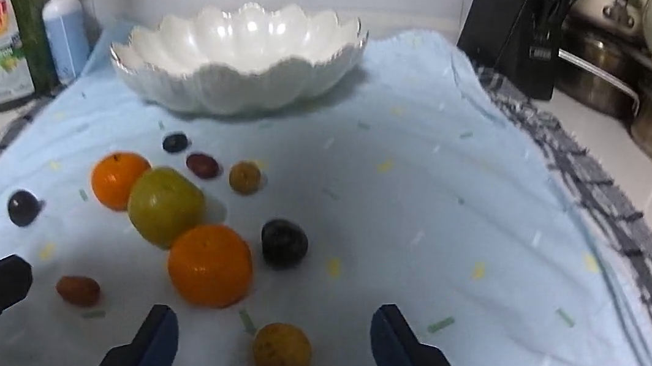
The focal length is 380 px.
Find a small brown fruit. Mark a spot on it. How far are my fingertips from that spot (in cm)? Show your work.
Where the fingertips would meet: pixel (277, 312), depth: about 12.9 cm
Small brown fruit: pixel (282, 352), depth: about 15.7 cm
Forward = object depth - fingertip depth = 15.7 - 12.9 = 2.8 cm
Right of the fingertips: about 0.2 cm
Down from the fingertips: about 2.6 cm
Distance = sqrt(forward^2 + right^2 + down^2) = sqrt(2.8^2 + 0.2^2 + 2.6^2) = 3.8 cm
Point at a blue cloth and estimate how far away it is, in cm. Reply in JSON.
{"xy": [484, 216], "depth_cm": 23.9}
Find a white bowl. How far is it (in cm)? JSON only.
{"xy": [239, 57], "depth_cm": 47.8}
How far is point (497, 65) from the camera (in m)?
0.429
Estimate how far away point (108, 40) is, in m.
0.477
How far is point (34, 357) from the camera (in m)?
0.162
